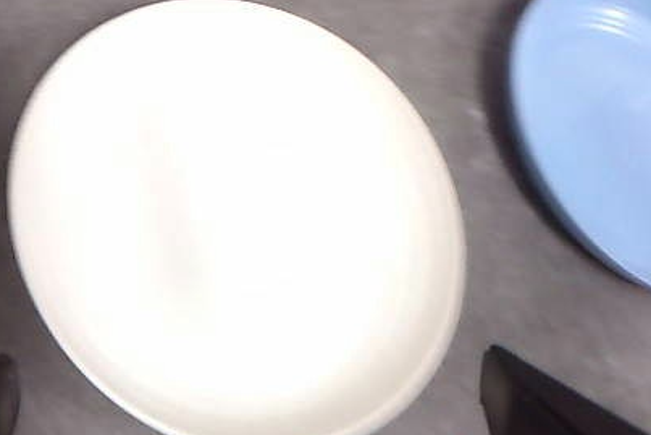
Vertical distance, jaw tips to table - 0.186 m
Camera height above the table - 0.304 m
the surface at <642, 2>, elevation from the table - 0.015 m
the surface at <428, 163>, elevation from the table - 0.019 m
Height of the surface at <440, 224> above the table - 0.018 m
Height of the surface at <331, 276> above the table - 0.000 m
